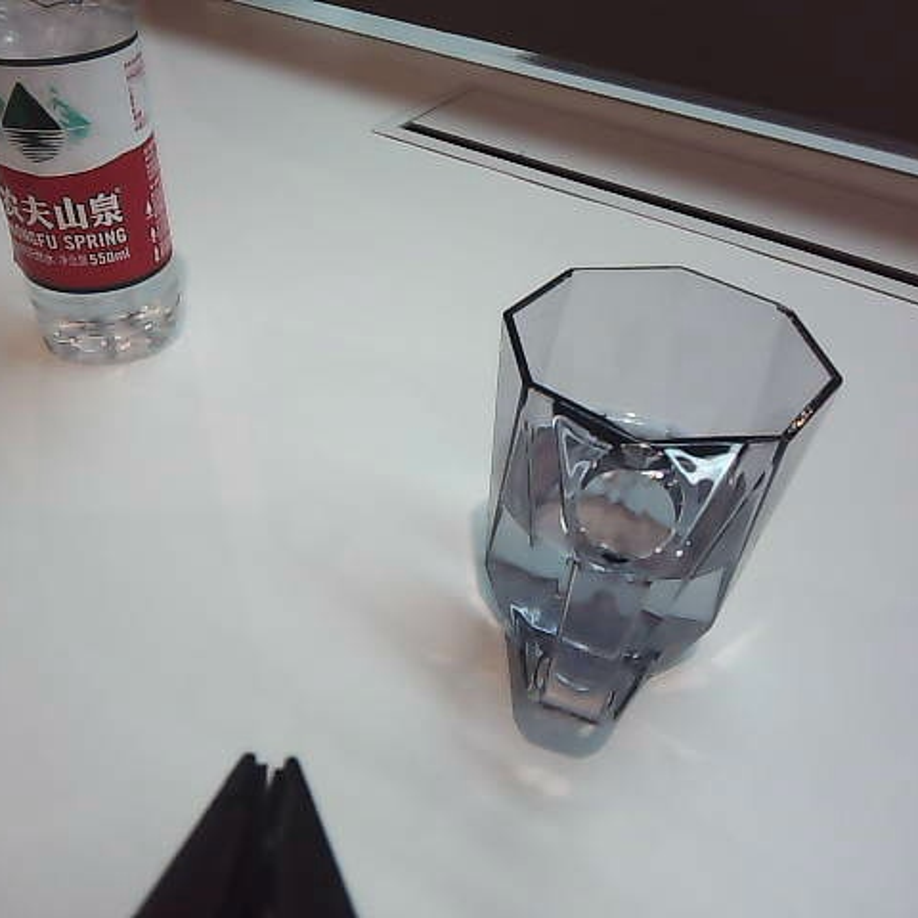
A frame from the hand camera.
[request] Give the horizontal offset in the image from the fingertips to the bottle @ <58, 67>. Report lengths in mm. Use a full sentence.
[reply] I need to move sideways to line up with the bottle @ <58, 67>, and the move is 100 millimeters left.
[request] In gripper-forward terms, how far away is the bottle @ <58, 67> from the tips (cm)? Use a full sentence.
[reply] Depth-wise, along the approach, the bottle @ <58, 67> lies in front of the fingers by 26 centimeters.
